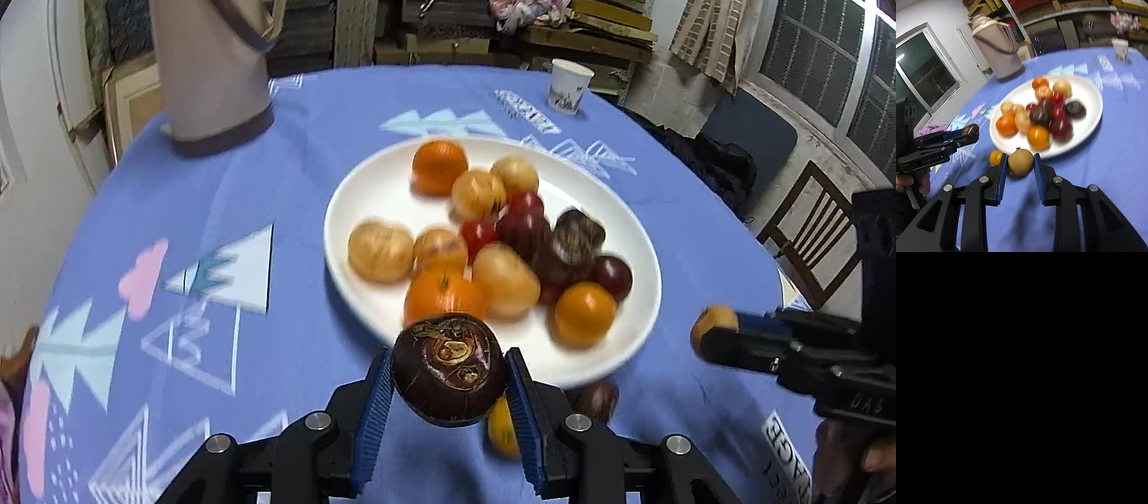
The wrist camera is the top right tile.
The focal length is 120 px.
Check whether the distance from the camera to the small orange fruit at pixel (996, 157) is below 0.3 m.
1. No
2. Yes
2.
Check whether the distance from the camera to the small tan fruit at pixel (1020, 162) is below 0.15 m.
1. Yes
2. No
1.
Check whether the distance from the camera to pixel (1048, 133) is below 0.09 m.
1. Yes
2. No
2.
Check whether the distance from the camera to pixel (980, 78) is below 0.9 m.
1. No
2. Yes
1.
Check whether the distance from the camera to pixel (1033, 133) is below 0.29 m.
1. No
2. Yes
2.
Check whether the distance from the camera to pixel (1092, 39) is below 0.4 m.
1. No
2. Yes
1.
